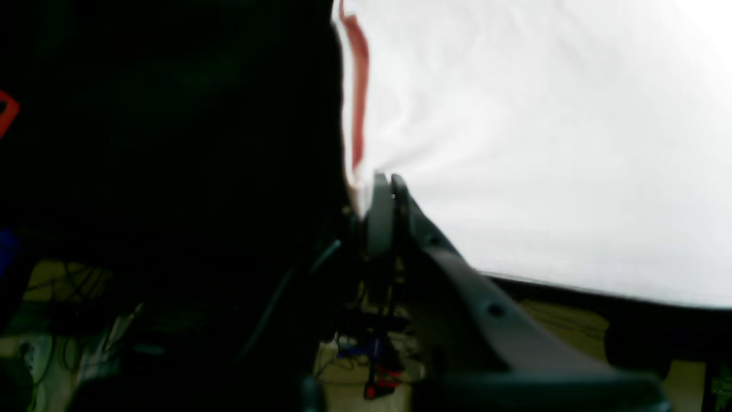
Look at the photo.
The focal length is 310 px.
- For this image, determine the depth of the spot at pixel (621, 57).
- About 23.1 centimetres.
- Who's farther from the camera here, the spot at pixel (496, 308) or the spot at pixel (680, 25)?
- The spot at pixel (680, 25).
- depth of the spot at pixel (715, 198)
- About 20.2 centimetres.
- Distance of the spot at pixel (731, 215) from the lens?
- About 19.8 centimetres.
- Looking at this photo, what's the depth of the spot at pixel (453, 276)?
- About 7.2 centimetres.
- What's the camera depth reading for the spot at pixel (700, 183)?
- About 20.6 centimetres.
